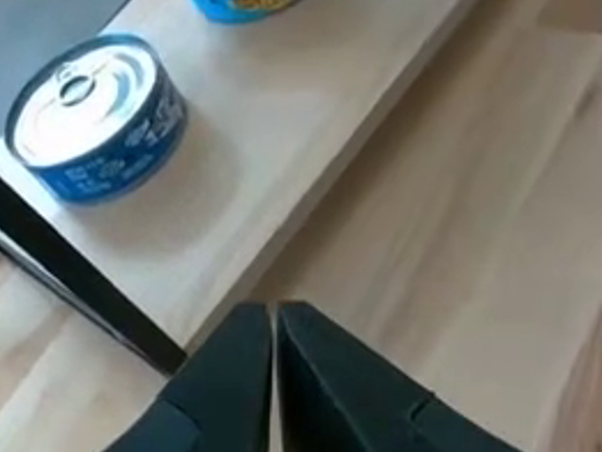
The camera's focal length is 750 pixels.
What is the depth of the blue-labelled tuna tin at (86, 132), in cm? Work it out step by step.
Actual span ≈ 7.8 cm
Endpoints: (41, 178), (158, 61)
Apparent span = √((158 - 41)² + (178 - 61)²) = 165 px
Distance from the camera = focal length × actual span / apparent span = 750 × 7.8 / 165 = 35.5 cm
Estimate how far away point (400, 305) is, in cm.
31.2
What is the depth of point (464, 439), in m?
0.066
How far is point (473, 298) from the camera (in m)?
0.299
